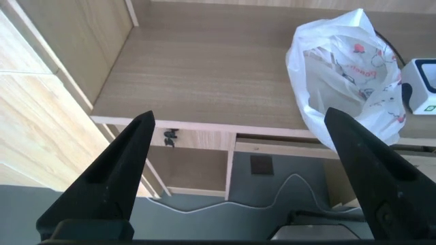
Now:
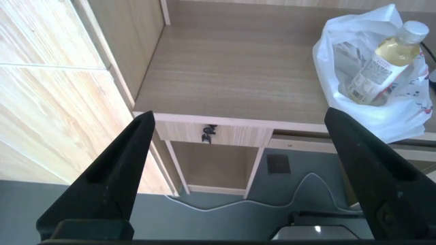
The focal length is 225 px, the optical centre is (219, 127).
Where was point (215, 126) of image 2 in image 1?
[176, 130]
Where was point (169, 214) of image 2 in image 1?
[149, 216]
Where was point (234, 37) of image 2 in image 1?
[203, 39]
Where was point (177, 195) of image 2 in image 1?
[158, 197]
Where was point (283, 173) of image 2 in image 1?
[266, 174]
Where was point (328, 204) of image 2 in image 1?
[309, 206]
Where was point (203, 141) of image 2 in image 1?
[166, 144]
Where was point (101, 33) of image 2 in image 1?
[41, 36]
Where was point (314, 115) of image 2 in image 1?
[275, 119]
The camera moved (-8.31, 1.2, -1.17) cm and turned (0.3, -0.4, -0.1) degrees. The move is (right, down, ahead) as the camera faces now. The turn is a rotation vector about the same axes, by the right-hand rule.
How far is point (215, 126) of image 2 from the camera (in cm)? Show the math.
Same point in image 1: (176, 130)
Lens distortion: small
Without the rotation = (176, 130) rotated by (-0.3, 0.4, 0.1) degrees = (178, 131)
Disparity in x = 178 - 215 = -37 px
Pixels from centre = 178 - 219 = -41 px
Depth = (focal length * move right - pixels from centre * move ahead) / disparity = (225 * (-8.31) - (-41) * (-1.17)) / (-37) = (-1869.75 - 47.97) / (-37) = -1917.72 / (-37) = 51.8 cm
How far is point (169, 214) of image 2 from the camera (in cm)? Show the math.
Same point in image 1: (149, 216)
Lens distortion: small
Without the rotation = (149, 216) rotated by (-0.3, 0.4, 0.1) degrees = (150, 217)
Disparity in x = 150 - 169 = -19 px
Pixels from centre = 150 - 219 = -69 px
Depth = (focal length * move right - pixels from centre * move ahead) / disparity = (225 * (-8.31) - (-69) * (-1.17)) / (-19) = (-1869.75 - 80.73) / (-19) = -1950.48 / (-19) = 102.7 cm
